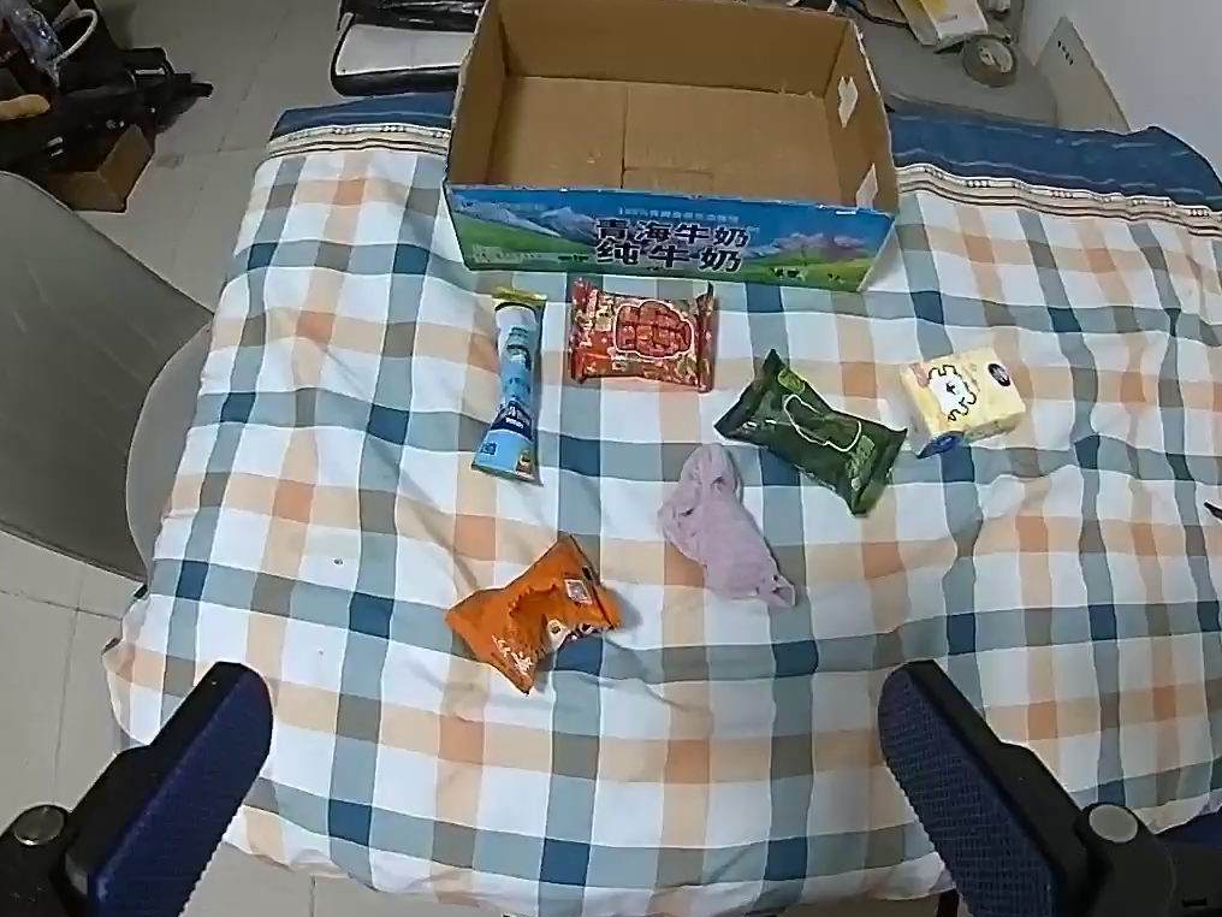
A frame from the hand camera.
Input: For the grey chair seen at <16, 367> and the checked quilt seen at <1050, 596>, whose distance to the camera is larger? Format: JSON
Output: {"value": "grey chair"}
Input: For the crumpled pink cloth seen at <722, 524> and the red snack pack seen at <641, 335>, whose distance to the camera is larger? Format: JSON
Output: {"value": "red snack pack"}
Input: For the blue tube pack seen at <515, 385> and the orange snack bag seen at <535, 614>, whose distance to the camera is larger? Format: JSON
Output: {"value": "blue tube pack"}
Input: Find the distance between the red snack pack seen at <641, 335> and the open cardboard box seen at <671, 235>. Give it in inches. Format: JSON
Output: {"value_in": 3.1}
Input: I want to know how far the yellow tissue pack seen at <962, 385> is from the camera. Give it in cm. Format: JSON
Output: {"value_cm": 50.1}
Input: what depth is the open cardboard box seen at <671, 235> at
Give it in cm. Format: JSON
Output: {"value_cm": 53.3}
